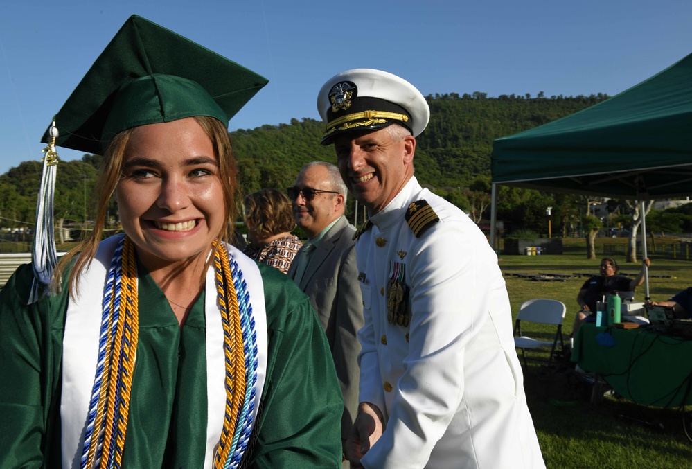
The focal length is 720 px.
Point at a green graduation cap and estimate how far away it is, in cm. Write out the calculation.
Location: (149, 87)
Opposite edges: (43, 135), (266, 79)
Span in the image = √((266 - 43)² + (135 - 79)²) = 230 px
Physical span ≈ 33.3 cm
Depth = focal length · physical span / span in the image = 720 · 33.3 / 230 = 104.2 cm
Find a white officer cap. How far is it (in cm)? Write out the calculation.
Location: (370, 103)
Opposite edges: (317, 103), (427, 103)
Span in the image = 427 - 317 = 110 px
Physical span ≈ 22.3 cm
Depth = focal length · physical span / span in the image = 720 · 22.3 / 110 = 146.0 cm
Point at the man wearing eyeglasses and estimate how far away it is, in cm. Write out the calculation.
Location: (329, 271)
Opposite edges: (314, 161), (346, 467)
Span in the image = √((346 - 314)² + (467 - 161)²) = 308 px
Physical span ≈ 88.2 cm
Depth = focal length · physical span / span in the image = 720 · 88.2 / 308 = 206.2 cm
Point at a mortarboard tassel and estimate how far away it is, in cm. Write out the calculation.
Location: (45, 222)
Opposite edges: (35, 301), (53, 120)
Span in the image = √((53 - 35)² + (301 - 120)²) = 182 px
Physical span ≈ 26.1 cm
Depth = focal length · physical span / span in the image = 720 · 26.1 / 182 = 103.3 cm
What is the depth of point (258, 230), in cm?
259.0
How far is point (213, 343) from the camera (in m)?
1.021
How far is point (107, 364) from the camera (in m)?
0.976
